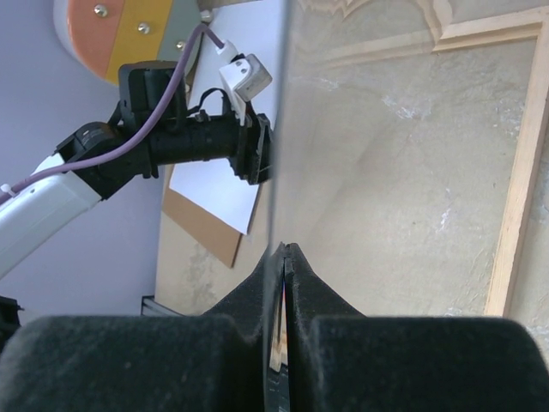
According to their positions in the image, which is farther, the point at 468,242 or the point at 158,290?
the point at 158,290

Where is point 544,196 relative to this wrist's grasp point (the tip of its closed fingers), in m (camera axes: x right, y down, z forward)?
(0.245, -0.026, 0.182)

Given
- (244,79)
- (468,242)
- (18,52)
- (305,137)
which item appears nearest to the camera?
(468,242)

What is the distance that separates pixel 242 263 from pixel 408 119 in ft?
1.19

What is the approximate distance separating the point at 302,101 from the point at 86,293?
632 mm

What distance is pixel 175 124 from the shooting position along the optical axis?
1.437 feet

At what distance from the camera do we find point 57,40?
0.77m

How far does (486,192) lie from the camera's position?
0.37 meters

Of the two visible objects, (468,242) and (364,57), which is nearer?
(468,242)

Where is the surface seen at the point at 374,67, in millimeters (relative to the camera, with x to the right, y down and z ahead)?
(130, -179, 479)

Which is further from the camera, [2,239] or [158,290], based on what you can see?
[158,290]

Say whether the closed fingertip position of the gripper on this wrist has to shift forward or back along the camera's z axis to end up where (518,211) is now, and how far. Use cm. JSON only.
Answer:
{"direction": "forward", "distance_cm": 19.2}

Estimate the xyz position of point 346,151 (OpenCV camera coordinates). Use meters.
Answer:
(0.098, -0.073, 0.502)

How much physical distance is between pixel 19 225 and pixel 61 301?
1.599 ft

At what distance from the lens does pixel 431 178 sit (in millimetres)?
411

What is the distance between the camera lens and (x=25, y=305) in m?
0.75

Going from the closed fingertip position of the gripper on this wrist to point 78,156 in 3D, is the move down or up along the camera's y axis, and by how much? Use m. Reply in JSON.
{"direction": "up", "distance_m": 0.069}

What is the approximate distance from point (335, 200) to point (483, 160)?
192 millimetres

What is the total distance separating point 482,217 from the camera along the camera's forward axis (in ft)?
1.21

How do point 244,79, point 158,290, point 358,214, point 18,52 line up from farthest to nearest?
point 158,290 → point 18,52 → point 358,214 → point 244,79

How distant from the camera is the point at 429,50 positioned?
1.398ft

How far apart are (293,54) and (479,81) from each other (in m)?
0.30

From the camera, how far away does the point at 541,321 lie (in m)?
0.33

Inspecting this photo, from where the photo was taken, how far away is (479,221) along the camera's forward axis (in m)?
0.37

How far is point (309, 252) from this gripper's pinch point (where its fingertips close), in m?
0.39

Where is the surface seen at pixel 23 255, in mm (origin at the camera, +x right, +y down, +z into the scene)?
(-267, 53, 402)

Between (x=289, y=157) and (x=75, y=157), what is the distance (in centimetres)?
30.3
